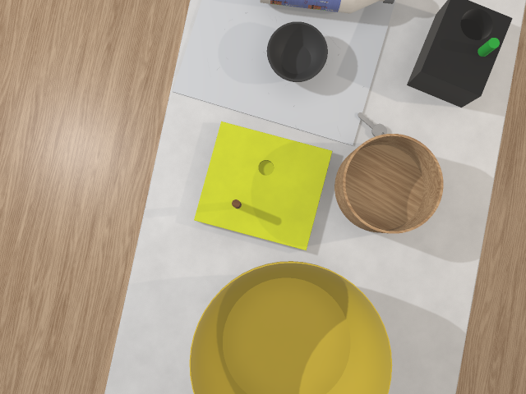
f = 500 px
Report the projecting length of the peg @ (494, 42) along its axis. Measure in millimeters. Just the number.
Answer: 33
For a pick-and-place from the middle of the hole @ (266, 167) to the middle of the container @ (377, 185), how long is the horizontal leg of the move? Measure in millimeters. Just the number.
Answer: 172
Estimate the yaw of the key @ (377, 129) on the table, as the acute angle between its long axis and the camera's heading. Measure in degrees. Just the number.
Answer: 47
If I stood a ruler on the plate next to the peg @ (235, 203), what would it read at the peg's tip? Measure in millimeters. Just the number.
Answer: 47
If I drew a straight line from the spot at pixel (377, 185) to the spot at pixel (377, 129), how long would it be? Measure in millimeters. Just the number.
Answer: 84
